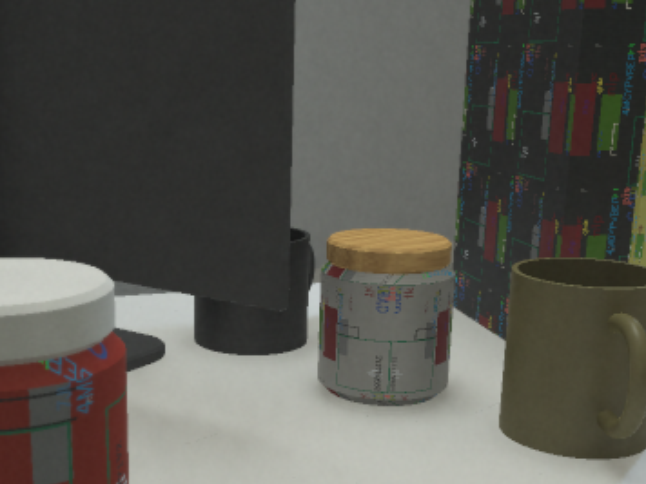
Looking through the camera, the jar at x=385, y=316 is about 58.5 centimeters away.
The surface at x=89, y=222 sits 59.6 centimeters from the camera.
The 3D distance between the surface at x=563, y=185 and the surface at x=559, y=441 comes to 19.6 centimeters.
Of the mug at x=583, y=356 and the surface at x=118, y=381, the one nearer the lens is the surface at x=118, y=381.
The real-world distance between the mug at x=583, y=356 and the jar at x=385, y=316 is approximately 11.6 centimeters.
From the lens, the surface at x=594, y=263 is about 59.0 centimeters away.
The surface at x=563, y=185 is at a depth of 66.5 centimeters.
